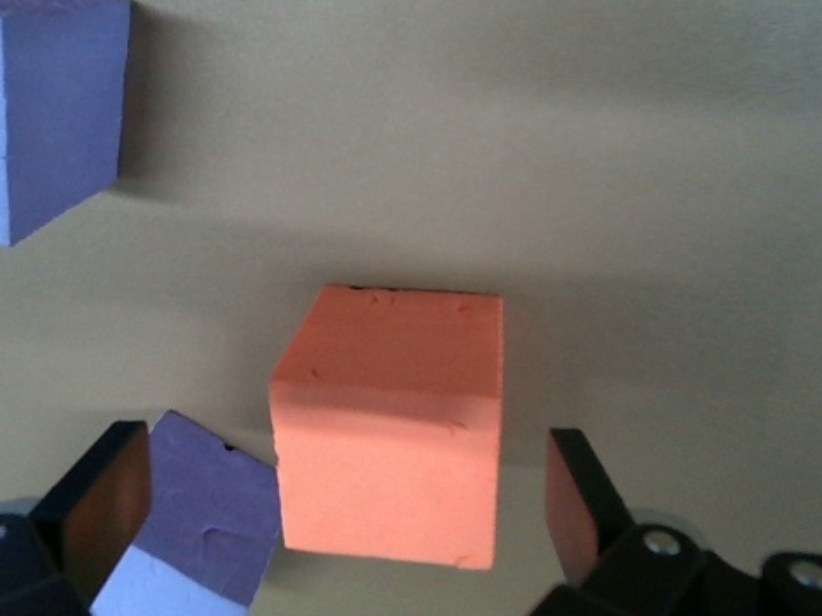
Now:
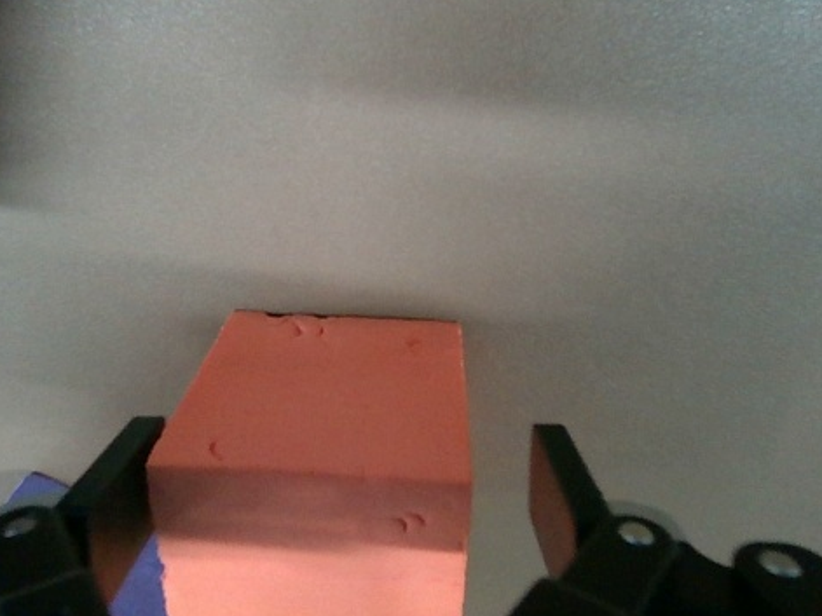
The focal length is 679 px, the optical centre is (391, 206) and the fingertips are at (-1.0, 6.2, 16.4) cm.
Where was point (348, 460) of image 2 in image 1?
[410, 382]
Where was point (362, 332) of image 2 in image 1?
[424, 301]
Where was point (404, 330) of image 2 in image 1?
[456, 300]
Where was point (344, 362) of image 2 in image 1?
[410, 320]
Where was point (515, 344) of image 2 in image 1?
[546, 313]
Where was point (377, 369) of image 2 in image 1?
[435, 325]
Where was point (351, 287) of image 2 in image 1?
[417, 266]
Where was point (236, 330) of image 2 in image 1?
[328, 298]
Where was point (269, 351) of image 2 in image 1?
[353, 313]
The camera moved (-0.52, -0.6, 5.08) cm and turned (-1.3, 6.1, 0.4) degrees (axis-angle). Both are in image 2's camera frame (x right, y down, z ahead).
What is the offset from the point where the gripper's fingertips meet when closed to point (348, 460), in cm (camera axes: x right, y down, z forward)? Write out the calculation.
Match in image 1: (410, 382)
Lens distortion: small
Corrected for the turn = (410, 382) rotated by (1.3, -6.1, -0.4) degrees = (339, 366)
Shift in y = 366 - 460 = -94 px
Pixels from centre = 366 - 206 = 160 px
Depth = (focal length * move down - pixels from centre * move ahead) / shift = (679 * (-0.6) - 160 * 5.08) / (-94) = (-407.4 - 812.8) / (-94) = -1220.2 / (-94) = 13.0 cm
Right of the camera = (x - centre x) * depth / focal length = (348 - 391) * 13.0 / 679 = -0.8 cm
Down from the camera = (y - centre y) * depth / focal length = (460 - 206) * 13.0 / 679 = 4.9 cm
Offset = (right, down, depth) - fingertips = (-0.8, 4.9, 13.0) - (-1.0, 6.2, 16.4) = (0.2, -1.3, -3.4) cm
Between the fingers? maybe
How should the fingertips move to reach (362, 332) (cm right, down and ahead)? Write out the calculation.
Match in image 1: (424, 301)
Lens distortion: small
Corrected for the turn = (424, 301) rotated by (1.3, -6.1, -0.4) degrees = (352, 285)
Shift in y = 285 - 332 = -47 px
Pixels from centre = 285 - 206 = 79 px
Depth = (focal length * move down - pixels from centre * move ahead) / shift = (679 * (-0.6) - 79 * 5.08) / (-47) = (-407.4 - 401.32) / (-47) = -808.72 / (-47) = 17.2 cm
Right of the camera = (x - centre x) * depth / focal length = (362 - 391) * 17.2 / 679 = -0.7 cm
Down from the camera = (y - centre y) * depth / focal length = (332 - 206) * 17.2 / 679 = 3.2 cm
Offset = (right, down, depth) - fingertips = (-0.7, 3.2, 17.2) - (-1.0, 6.2, 16.4) = (0.3, -3.0, 0.8) cm
Between the fingers? no
